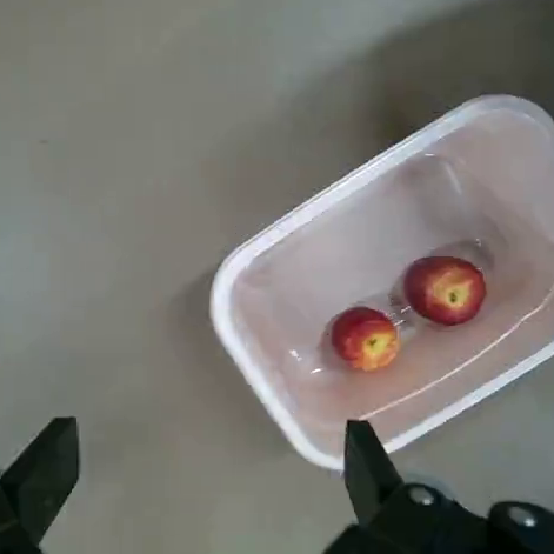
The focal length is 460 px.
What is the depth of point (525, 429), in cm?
58.1
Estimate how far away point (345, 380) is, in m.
0.518
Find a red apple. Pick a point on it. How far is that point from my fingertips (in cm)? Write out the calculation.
Where the fingertips would meet: pixel (214, 426), depth ≈ 15.6 cm
Red apple: pixel (444, 286), depth ≈ 48.3 cm
Ahead = object depth - fingertip depth = 48.3 - 15.6 = 32.7 cm
Right of the fingertips ≈ 22.6 cm
Down from the fingertips ≈ -4.2 cm
Straight-line distance = √(ahead² + right² + down²) = √(32.7² + 22.6² + (-4.2)²) = 40.0 cm
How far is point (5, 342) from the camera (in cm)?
52.0
